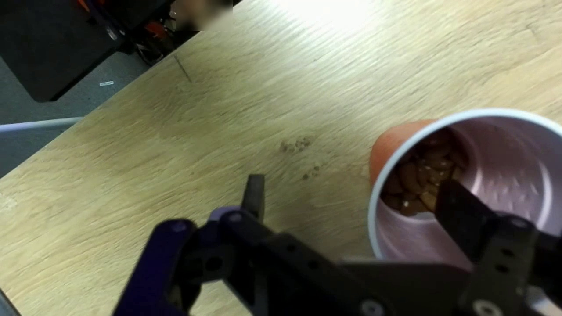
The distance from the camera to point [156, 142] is 30.2 cm.
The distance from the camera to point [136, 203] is 31.7 cm.
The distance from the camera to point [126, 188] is 31.5 cm.
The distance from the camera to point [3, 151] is 154.1 cm.
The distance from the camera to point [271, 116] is 28.3 cm.
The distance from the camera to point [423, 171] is 25.4 cm.
